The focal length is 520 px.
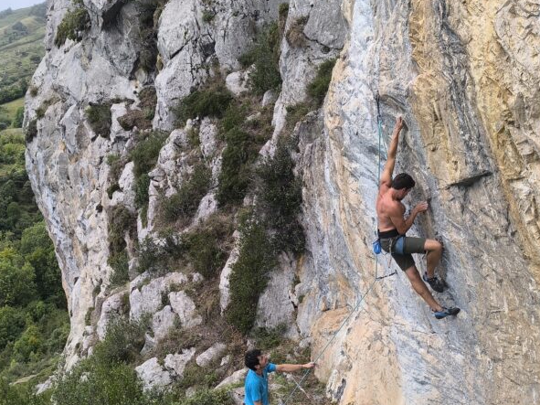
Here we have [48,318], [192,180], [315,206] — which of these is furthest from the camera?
[48,318]

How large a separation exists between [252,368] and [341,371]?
3988mm

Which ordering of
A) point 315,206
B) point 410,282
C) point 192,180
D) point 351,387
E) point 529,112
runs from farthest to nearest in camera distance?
point 192,180, point 315,206, point 351,387, point 410,282, point 529,112

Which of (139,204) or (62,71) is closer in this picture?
(139,204)

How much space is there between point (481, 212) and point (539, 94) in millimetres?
1698

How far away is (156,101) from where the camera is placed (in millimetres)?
25342

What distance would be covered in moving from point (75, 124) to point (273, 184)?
56.6 feet

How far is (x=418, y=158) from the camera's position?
7729mm

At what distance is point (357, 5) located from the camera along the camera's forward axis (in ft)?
30.5

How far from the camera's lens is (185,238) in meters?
18.4

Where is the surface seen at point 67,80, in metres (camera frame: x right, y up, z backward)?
(-11.52, 6.86, -28.85)

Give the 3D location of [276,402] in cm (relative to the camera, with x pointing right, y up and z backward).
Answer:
(14, -450, -1135)

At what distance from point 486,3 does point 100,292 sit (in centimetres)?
2200

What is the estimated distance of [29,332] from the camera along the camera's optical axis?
47.5 metres

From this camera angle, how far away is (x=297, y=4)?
1747 centimetres

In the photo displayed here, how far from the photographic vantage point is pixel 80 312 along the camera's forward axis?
87.0 feet

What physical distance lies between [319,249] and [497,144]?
7453 millimetres

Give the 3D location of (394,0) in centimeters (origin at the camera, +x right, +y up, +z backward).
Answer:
(179, 294, -797)

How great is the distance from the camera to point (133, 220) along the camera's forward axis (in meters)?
22.7

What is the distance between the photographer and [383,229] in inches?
315

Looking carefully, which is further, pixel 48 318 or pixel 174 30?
pixel 48 318

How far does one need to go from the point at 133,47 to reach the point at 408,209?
73.8ft

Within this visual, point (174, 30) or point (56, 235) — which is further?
point (56, 235)
